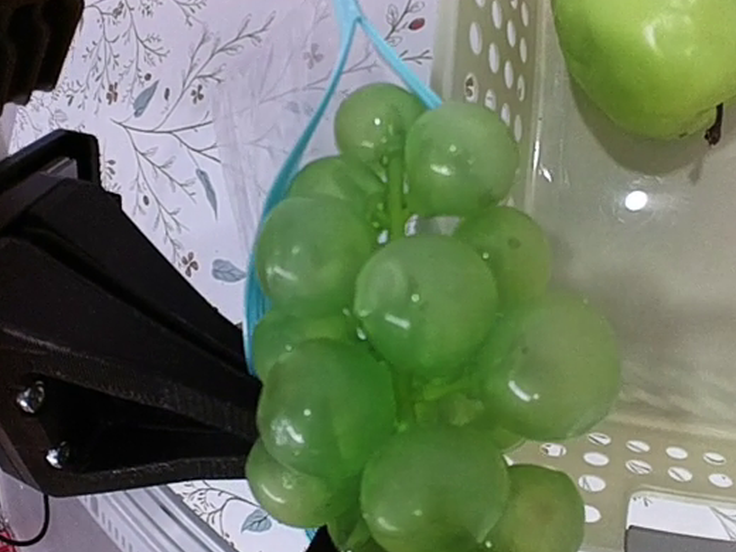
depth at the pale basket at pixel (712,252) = 15.3 cm
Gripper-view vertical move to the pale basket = up
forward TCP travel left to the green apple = 4.6 cm
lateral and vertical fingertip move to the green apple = 6.5 cm right, 10.1 cm up
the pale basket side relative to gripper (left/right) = right
